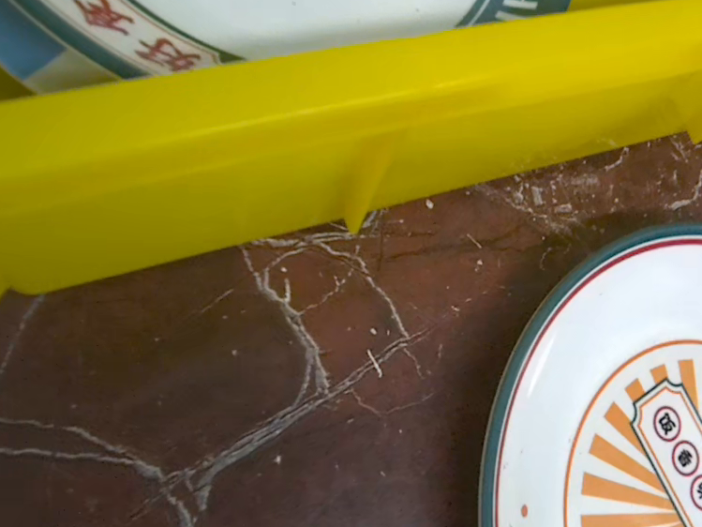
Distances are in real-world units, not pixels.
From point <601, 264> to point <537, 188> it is 44 mm.
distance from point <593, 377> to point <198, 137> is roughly 158 mm
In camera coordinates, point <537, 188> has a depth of 242 mm.
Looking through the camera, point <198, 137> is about 116 mm away.
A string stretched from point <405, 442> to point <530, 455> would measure 42 mm.
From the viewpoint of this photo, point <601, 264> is 210 mm away.
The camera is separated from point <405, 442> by 205 mm.
